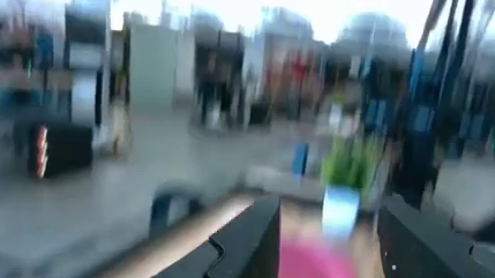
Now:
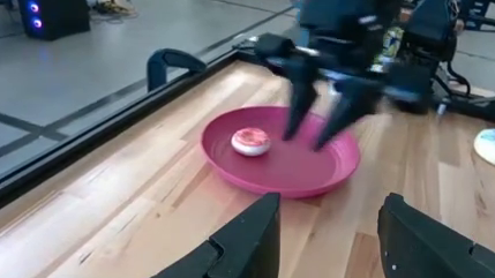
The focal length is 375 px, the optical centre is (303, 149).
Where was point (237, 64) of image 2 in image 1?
[237, 197]
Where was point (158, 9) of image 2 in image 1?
[159, 152]
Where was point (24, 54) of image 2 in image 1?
[25, 196]
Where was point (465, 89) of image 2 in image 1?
[452, 212]
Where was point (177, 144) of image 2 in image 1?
out of view
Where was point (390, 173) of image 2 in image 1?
out of view
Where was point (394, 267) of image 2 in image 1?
on the gripper
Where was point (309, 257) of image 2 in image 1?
out of view
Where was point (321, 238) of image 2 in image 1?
out of view
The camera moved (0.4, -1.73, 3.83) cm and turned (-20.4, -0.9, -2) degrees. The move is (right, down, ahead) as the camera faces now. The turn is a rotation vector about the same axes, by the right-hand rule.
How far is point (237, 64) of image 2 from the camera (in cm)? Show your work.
Same point in image 1: (237, 197)
Lens distortion: small
With the camera's turn undone = (237, 197) rotated by (20.4, 0.9, 2) degrees = (243, 59)
Disparity in x = 243 - 237 = 6 px, too small to triangulate
Depth: about 77.7 cm
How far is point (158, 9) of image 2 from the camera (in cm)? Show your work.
Same point in image 1: (159, 152)
Lens distortion: small
With the camera's turn undone = (159, 152) rotated by (20.4, 0.9, 2) degrees = (159, 8)
Disparity in x = 159 - 158 = 1 px, too small to triangulate
Depth: about 466.3 cm
